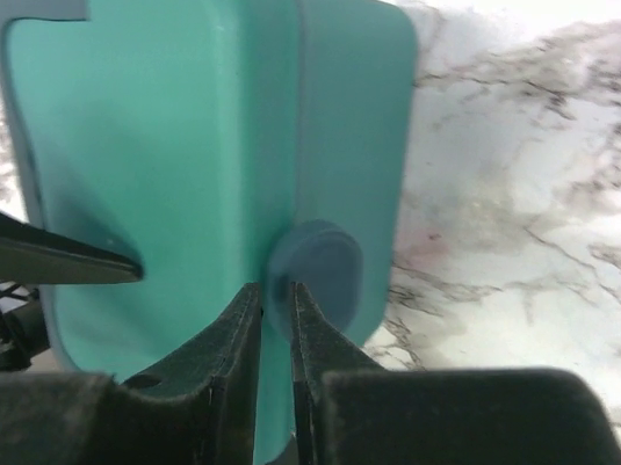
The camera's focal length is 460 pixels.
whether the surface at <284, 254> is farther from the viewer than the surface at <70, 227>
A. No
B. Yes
A
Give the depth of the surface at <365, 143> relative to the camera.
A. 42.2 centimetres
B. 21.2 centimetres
B
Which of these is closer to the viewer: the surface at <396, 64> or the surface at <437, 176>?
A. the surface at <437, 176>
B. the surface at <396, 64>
B
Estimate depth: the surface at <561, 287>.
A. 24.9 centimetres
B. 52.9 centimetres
A
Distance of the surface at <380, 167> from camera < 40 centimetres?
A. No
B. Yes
B
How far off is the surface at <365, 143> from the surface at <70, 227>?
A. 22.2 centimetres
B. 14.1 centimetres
B
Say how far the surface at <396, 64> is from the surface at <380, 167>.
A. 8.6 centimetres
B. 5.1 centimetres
B
